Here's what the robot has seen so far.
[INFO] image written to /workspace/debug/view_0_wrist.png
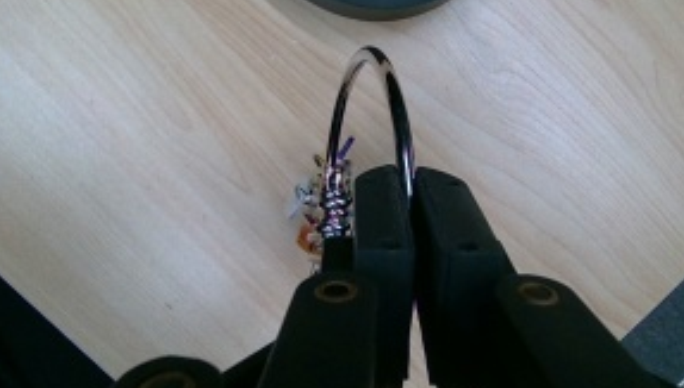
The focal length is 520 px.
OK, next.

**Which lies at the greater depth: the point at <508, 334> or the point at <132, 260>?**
the point at <132, 260>

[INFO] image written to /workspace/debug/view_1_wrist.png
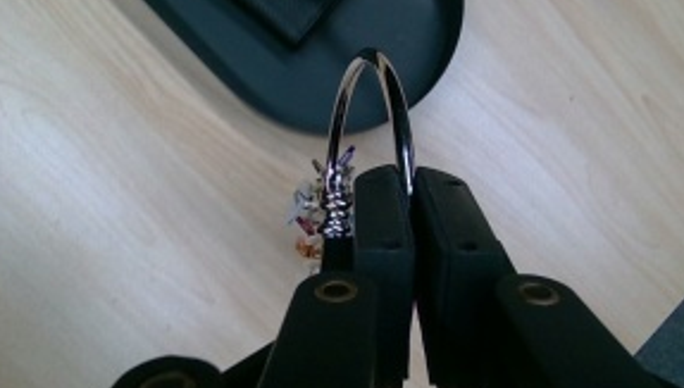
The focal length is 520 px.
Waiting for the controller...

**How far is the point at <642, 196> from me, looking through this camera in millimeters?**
343 mm

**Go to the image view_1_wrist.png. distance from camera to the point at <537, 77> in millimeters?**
333 mm

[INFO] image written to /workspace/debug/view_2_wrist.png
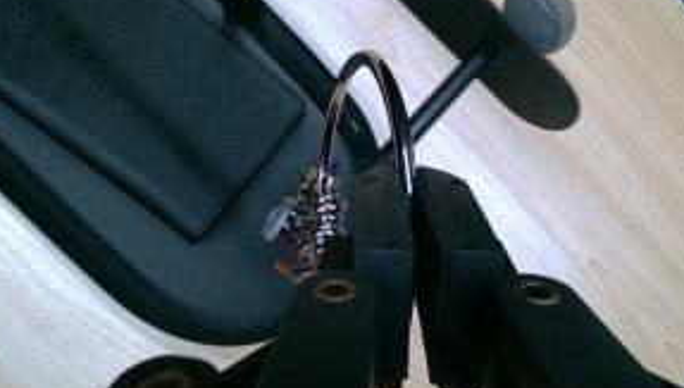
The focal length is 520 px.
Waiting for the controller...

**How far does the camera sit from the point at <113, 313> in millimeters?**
277 mm

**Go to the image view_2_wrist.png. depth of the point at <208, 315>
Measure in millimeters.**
283 mm

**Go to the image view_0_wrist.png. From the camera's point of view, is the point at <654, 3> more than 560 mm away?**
no

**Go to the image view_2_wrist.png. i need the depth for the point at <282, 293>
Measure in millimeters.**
288 mm

